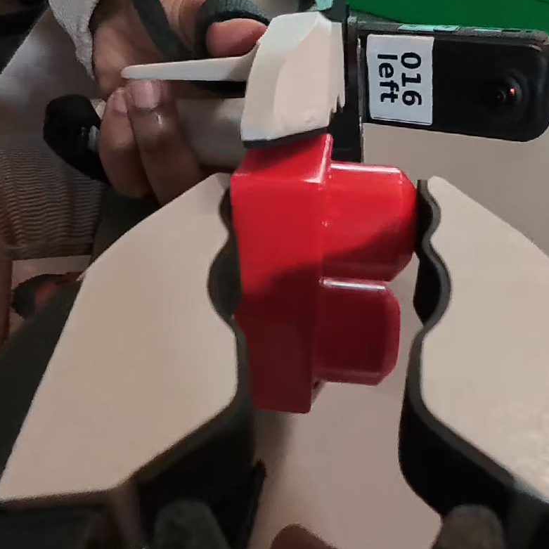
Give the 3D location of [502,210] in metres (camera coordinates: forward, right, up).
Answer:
(0.316, 0.136, 0.040)

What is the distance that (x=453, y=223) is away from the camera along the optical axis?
0.11 meters

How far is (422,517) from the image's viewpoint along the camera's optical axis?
199 millimetres

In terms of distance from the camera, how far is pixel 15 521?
6.7cm

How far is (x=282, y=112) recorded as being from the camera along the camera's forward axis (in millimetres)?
115

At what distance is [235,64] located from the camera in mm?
139

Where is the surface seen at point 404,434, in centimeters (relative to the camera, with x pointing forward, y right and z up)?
(7.9, 1.9, -2.1)

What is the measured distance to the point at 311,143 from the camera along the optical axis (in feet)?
0.42

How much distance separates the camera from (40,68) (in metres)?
0.48

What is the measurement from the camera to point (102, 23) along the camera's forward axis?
0.26 meters

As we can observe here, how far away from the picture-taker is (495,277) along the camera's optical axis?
3.70 inches
